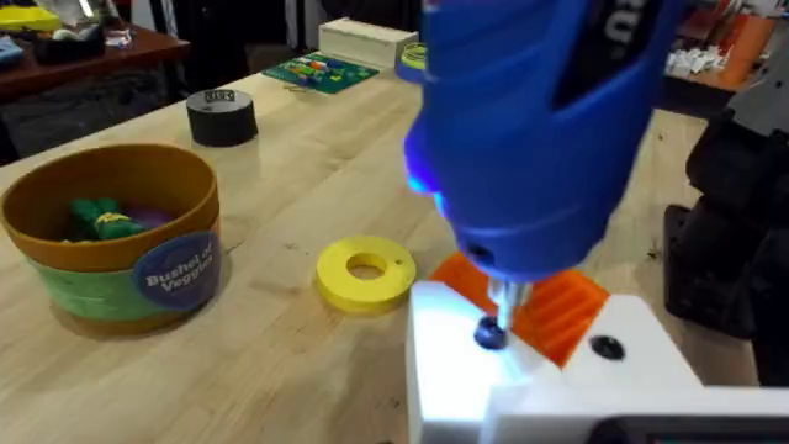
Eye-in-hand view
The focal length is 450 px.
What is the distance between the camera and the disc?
41.4 cm.
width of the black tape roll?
8.0 cm.
